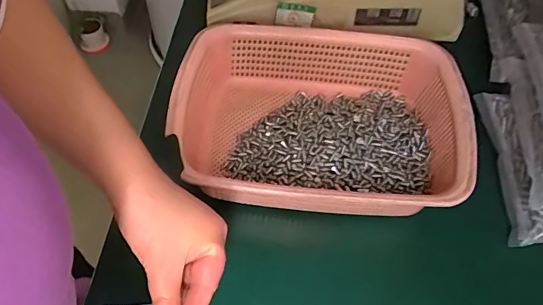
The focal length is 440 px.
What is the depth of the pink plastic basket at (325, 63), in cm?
47.8
